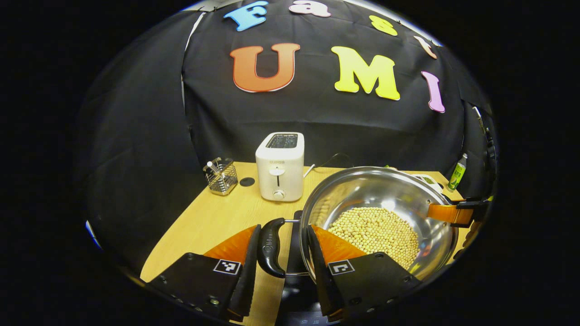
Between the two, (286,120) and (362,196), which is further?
(286,120)

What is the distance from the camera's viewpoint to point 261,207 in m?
0.36

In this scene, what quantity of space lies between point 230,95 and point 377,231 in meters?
0.69

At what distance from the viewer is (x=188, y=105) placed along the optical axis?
1.692ft

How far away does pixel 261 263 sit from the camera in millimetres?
88

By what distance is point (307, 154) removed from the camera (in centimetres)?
64.8

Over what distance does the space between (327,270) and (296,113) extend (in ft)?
1.96

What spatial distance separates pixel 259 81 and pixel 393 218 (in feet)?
2.16

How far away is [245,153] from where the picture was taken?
650 millimetres

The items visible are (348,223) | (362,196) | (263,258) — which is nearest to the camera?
(263,258)

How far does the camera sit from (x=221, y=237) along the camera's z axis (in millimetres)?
259

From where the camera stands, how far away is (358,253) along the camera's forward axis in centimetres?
7.4

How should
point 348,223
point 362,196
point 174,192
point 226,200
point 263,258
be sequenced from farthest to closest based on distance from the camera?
point 174,192 > point 226,200 > point 362,196 > point 348,223 > point 263,258

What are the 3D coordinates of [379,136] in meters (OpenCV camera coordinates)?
(0.431, -0.153, 0.581)

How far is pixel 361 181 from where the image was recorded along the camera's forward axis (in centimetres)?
22.6

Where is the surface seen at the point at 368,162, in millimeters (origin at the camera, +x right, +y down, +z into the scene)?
(395, -14, 647)

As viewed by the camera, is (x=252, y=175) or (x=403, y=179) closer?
(x=403, y=179)

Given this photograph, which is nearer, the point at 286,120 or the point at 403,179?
the point at 403,179

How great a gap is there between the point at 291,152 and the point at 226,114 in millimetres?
422

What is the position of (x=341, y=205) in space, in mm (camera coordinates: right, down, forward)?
(87, 75, 219)

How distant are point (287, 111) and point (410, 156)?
0.68 metres

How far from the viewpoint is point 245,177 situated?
1.686ft

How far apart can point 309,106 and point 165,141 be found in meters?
0.65
